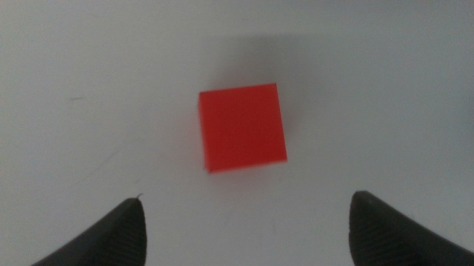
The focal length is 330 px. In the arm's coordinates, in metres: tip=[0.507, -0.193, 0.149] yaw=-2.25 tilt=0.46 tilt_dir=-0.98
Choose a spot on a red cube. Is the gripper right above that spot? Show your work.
Red cube: pixel (239, 110)
Where the gripper would land: (219, 182)
Gap right in the picture ≈ 0.010 m
Gap up in the picture ≈ 0.048 m
Picture right, in the arm's axes = (cos(yaw), sin(yaw)) = (cos(-2.25), sin(-2.25)) = (-0.628, -0.778)
Picture up, in the arm's axes = (-sin(yaw), cos(yaw)) = (0.778, -0.628)
Move = gap right × picture right + gap up × picture up = 0.010 × (-0.628, -0.778) + 0.048 × (0.778, -0.628) = (0.031, -0.038) m
Goal = tip + move = (0.507, -0.193) + (0.031, -0.038) = (0.538, -0.231) m
Distance to move = √(0.031² + (-0.038)²) = 0.049 m
Lined up (within 0.02 m)? 0.049 ≥ 0.02, so no
